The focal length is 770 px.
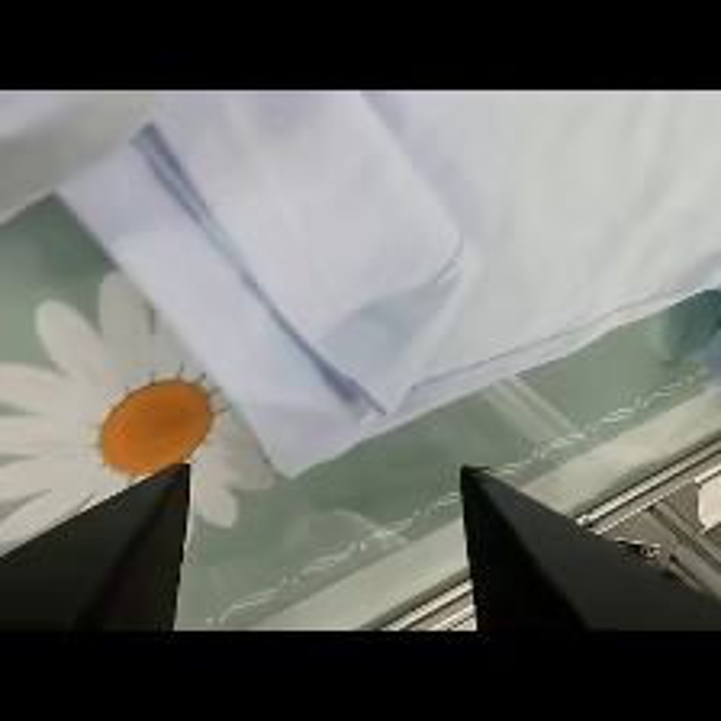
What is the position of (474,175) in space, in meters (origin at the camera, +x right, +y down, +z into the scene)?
(0.046, -0.066, 0.259)

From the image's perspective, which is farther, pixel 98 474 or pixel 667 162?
pixel 667 162

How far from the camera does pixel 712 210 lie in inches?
13.30

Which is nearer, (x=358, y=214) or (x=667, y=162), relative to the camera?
(x=358, y=214)

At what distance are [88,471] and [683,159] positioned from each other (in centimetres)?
25.6

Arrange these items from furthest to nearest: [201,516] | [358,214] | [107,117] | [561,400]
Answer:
[561,400]
[201,516]
[358,214]
[107,117]

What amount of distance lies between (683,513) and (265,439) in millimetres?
296

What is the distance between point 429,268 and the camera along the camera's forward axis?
0.250 metres

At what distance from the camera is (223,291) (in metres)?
0.226

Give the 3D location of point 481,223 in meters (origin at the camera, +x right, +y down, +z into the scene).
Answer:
(0.051, -0.052, 0.270)

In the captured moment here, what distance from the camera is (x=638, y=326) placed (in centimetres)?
36.7

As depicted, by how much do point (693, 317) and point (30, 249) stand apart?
319 mm

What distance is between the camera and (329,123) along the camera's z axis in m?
0.217

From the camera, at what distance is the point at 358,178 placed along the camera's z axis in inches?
8.94

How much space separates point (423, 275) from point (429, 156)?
3.8 centimetres

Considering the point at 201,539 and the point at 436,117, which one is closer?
the point at 436,117

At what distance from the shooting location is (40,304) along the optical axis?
20.9 cm

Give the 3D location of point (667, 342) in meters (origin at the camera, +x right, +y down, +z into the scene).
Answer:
(0.167, -0.015, 0.388)

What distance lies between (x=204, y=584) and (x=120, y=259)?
6.06 inches

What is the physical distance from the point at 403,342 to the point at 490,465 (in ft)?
0.441

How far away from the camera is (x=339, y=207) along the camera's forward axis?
0.749 feet

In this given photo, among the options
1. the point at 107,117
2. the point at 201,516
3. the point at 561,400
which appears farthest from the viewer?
the point at 561,400

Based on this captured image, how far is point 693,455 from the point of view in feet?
1.567
